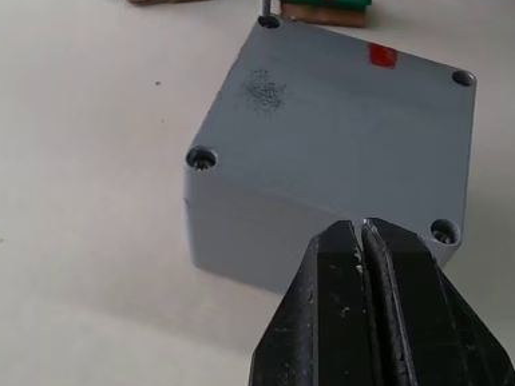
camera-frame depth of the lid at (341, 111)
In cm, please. 16.0 cm
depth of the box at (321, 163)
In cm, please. 14.7 cm
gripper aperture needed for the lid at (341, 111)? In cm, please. 7.6 cm
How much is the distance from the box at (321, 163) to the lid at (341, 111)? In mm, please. 22 mm
